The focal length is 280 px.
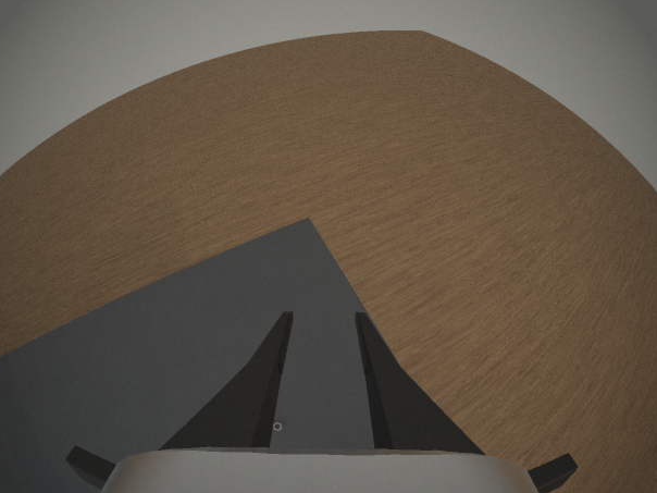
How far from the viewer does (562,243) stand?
135.7 centimetres

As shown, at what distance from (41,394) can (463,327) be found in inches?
54.48

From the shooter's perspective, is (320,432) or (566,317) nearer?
(320,432)

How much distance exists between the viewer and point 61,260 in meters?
1.33

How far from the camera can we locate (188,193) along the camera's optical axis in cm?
161.0

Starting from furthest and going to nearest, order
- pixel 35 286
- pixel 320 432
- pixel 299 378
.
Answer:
pixel 35 286, pixel 299 378, pixel 320 432

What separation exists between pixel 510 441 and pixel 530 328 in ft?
1.76

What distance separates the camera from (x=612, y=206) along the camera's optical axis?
157.1 centimetres

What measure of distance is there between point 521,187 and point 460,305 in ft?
3.60

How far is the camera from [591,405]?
0.81 meters

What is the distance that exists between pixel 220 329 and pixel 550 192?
7.362 ft

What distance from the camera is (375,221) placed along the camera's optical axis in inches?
57.06

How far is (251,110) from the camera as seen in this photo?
2.19m

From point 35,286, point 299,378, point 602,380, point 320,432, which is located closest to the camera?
point 320,432

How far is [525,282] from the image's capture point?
48.02 inches

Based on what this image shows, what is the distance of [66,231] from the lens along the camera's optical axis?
1475mm

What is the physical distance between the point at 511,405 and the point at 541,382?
19.9 cm

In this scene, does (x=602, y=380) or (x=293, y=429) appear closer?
(x=293, y=429)

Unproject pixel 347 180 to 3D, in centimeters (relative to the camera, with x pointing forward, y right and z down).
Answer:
(163.2, 11.2, -38.9)

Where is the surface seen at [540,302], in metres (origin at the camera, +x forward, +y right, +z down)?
(1.152, 1.081, 0.280)

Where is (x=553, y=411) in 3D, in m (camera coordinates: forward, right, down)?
(0.836, 1.012, 0.735)

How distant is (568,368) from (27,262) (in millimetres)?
3557

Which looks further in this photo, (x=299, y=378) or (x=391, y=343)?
(x=391, y=343)
